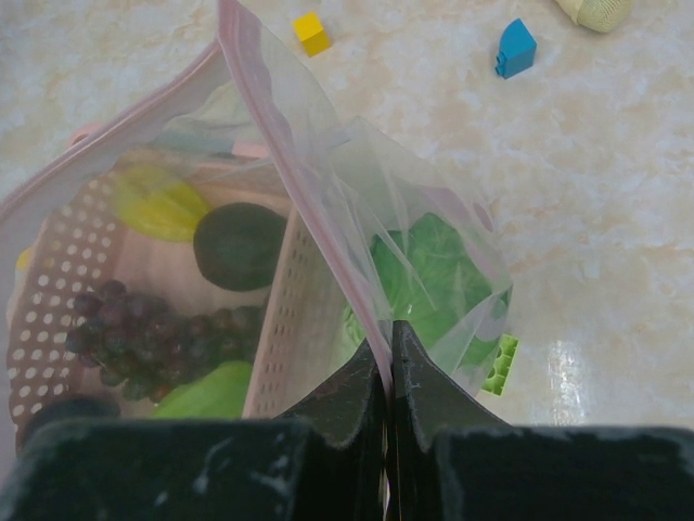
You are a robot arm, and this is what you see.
- If this photo were printed on thin paper and viewed through the back against a light, would the yellow block @ (307, 26) appear to the right or left of the yellow fruit @ (159, 206)? Answer in JSON.
- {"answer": "left"}
- Zoomed in at the top of this image and scrolling down, which of the blue block @ (517, 42) or the yellow fruit @ (159, 206) comes into view first? Answer in JSON.
- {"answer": "the blue block"}
- Which way, left or right in the camera view, would the yellow fruit @ (159, 206) need to slide to close the horizontal gap with the blue block @ (517, 42)? Answer in JSON.
- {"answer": "right"}
- If the image gets a direction arrow showing which way the blue block @ (517, 42) must move to reach the gripper, does it point right or left? Answer in JSON.
- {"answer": "left"}
- If a scanner read this picture from top to bottom, which of the yellow fruit @ (159, 206) or the blue block @ (517, 42) would get scanned first? Answer in JSON.
- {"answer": "the blue block"}
